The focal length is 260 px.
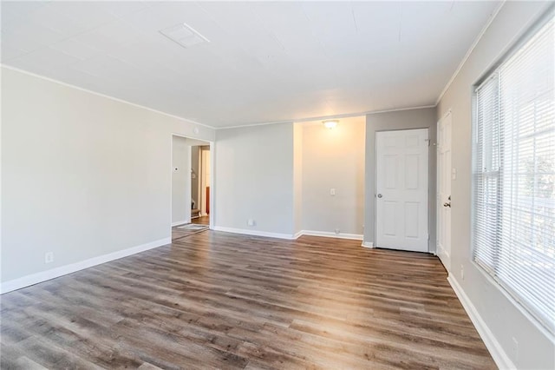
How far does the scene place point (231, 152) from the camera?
605 centimetres

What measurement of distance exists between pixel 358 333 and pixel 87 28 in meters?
3.32

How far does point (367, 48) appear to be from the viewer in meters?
2.42

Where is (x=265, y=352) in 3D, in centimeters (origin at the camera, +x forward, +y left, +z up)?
(189, 9, -121)

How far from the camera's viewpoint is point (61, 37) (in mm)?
2271

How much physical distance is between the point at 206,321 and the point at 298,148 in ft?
13.1

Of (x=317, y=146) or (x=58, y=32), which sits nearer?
(x=58, y=32)

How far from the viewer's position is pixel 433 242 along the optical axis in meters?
4.34

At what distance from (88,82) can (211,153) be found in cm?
313

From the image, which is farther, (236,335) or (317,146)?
(317,146)

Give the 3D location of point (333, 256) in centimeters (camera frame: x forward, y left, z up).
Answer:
(421, -91, -116)

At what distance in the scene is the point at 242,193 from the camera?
5902mm

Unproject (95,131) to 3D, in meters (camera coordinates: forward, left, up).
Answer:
(3.74, 2.62, 0.77)

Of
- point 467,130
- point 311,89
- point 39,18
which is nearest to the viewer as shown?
point 39,18

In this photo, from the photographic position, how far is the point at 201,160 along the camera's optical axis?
8.76 metres

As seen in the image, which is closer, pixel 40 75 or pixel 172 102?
pixel 40 75

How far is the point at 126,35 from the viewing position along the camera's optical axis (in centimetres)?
220

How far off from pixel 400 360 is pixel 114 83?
164 inches

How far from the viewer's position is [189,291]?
290 centimetres

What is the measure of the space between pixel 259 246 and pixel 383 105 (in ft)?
10.7

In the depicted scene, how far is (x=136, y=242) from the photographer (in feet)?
14.4

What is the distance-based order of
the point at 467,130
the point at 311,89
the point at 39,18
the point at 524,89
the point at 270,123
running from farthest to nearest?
the point at 270,123 → the point at 311,89 → the point at 467,130 → the point at 39,18 → the point at 524,89

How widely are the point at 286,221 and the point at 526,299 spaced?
415cm
